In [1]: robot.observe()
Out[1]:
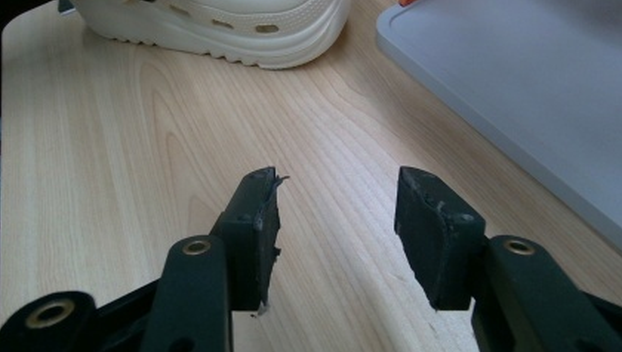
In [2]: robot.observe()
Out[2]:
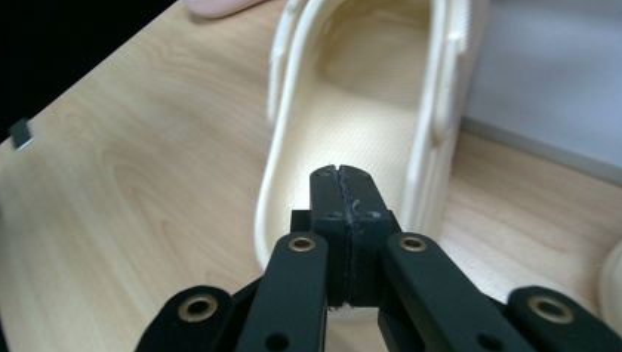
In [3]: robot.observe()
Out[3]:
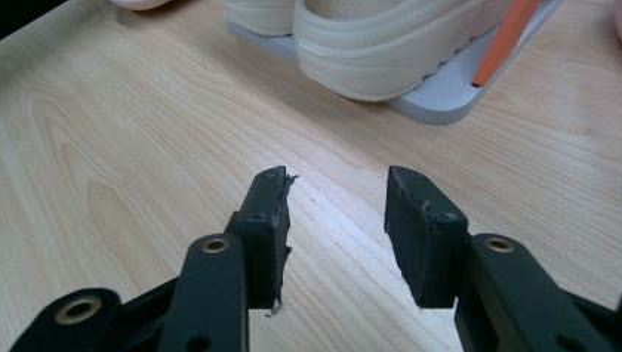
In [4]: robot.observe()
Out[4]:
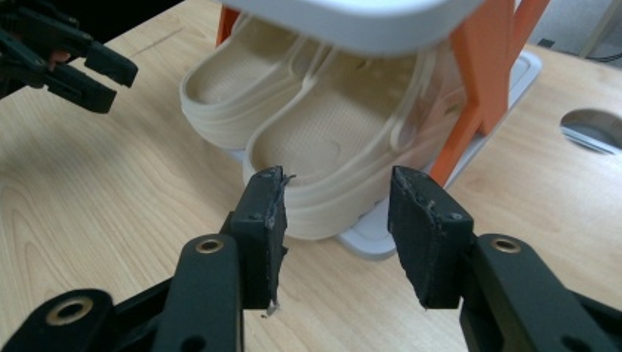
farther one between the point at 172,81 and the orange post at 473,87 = point at 172,81
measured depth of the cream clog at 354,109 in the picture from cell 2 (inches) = 8.6
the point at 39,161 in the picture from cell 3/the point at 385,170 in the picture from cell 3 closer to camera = point at 385,170 in the picture from cell 3
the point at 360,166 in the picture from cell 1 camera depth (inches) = 7.7
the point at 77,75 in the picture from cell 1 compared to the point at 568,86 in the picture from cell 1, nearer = point at 568,86 in the picture from cell 1
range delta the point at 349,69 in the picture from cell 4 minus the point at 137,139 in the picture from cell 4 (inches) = -3.2
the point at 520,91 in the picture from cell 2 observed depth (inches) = 7.7
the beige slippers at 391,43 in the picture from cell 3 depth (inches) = 6.7
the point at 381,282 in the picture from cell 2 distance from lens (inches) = 3.1
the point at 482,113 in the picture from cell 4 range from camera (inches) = 7.7
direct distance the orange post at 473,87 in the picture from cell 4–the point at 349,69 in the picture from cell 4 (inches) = 4.2
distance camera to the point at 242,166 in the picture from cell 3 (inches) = 8.4
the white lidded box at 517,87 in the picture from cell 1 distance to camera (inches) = 7.6
